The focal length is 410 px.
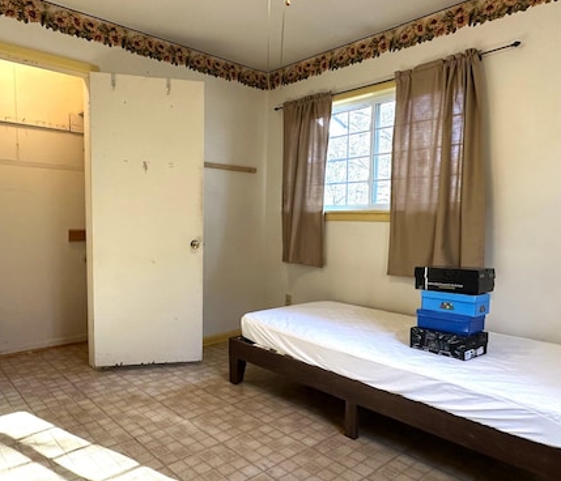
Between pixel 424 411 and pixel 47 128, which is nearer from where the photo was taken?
pixel 424 411

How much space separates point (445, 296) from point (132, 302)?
7.48 ft

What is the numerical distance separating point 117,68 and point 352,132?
191 centimetres

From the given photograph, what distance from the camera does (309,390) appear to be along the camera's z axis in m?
2.78

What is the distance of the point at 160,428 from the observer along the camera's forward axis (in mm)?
2222

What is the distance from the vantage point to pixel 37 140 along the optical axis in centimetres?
368

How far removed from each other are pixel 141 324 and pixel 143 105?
5.39 feet

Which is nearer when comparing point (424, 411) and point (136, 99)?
point (424, 411)

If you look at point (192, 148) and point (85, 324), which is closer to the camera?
point (192, 148)

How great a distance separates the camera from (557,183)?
7.33ft

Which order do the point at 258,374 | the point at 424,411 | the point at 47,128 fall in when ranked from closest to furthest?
the point at 424,411
the point at 258,374
the point at 47,128

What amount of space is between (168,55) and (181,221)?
4.64ft

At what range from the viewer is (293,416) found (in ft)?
7.74

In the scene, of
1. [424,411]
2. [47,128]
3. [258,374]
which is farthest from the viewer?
[47,128]

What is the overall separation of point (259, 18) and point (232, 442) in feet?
9.09

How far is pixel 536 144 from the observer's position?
2319 mm

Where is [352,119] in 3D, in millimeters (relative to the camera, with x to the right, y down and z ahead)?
(611, -1003, 3433)

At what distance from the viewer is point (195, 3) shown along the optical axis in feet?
9.28

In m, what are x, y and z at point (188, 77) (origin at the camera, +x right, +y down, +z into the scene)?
(-0.78, -1.41, 3.69)

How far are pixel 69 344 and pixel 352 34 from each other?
11.8ft

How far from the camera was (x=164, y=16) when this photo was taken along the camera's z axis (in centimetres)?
305

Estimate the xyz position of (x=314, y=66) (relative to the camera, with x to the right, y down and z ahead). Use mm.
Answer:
(311, -1524, 3656)

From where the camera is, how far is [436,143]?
2692 millimetres
